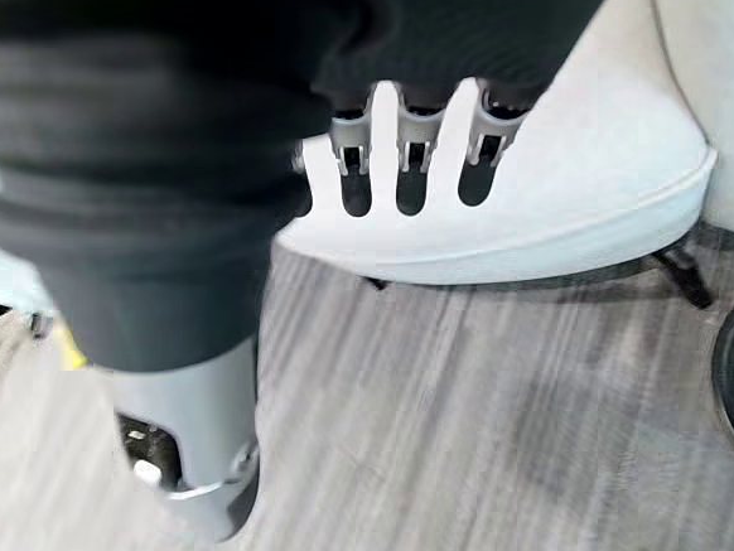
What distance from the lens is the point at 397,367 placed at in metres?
0.749

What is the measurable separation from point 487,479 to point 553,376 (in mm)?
182

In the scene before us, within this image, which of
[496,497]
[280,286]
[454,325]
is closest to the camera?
[496,497]

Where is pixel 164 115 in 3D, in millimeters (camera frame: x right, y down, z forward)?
(-22, -17, 42)

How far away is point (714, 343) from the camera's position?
0.529 meters

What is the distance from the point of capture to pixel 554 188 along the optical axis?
33.4 cm

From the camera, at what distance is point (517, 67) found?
2.95 inches

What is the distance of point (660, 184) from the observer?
1.043 feet

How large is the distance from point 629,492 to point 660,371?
159 mm

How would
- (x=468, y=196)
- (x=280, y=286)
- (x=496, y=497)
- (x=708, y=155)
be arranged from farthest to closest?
(x=280, y=286) → (x=496, y=497) → (x=708, y=155) → (x=468, y=196)

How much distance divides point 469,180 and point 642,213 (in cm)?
21.5

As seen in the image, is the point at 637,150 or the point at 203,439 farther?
the point at 637,150

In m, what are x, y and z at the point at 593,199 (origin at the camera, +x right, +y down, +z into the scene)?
(0.178, -0.060, 0.332)

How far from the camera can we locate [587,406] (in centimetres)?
57.2

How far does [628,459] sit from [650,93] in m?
0.451

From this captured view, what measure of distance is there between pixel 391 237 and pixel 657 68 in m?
0.244

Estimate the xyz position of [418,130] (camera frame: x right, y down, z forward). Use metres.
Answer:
(0.018, -0.052, 0.145)

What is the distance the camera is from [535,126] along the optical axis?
0.336 metres

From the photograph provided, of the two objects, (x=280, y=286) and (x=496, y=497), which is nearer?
(x=496, y=497)

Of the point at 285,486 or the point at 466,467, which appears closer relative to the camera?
the point at 466,467

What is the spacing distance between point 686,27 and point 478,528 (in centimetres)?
61.3

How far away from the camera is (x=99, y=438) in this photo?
49.26 inches

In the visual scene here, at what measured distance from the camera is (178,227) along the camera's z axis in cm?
4.8
